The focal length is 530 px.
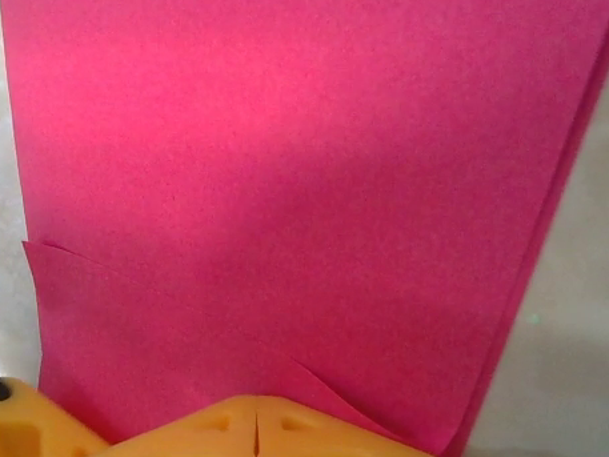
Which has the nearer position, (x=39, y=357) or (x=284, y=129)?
(x=284, y=129)

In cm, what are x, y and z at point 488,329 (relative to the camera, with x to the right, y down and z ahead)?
(2.2, 1.2, 6.6)

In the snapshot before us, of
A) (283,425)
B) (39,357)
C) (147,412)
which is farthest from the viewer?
(39,357)

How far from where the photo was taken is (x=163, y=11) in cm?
7.5

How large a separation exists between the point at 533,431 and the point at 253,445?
3.6cm

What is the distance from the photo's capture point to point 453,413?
0.072 meters

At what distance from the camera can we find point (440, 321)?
0.225ft

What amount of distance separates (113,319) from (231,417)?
0.125ft

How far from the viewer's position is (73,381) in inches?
4.74

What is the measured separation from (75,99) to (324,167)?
0.050 m

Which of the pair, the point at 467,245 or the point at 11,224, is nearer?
the point at 467,245

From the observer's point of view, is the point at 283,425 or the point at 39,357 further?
the point at 39,357

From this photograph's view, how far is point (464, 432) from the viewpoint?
0.238ft

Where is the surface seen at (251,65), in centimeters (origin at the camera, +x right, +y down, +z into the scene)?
(-0.7, -2.2, 6.9)

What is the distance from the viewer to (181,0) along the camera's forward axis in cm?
7.2

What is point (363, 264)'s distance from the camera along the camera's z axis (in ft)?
0.232

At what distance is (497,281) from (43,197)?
8.8cm

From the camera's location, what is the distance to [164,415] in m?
0.105

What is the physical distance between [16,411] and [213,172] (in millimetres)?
70

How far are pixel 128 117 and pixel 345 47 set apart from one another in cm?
4.0

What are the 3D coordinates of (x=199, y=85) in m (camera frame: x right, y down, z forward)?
(-0.015, -0.021, 0.075)

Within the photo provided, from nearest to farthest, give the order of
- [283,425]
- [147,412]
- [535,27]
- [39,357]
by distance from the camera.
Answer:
[535,27], [283,425], [147,412], [39,357]

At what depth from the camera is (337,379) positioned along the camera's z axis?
7.9 centimetres
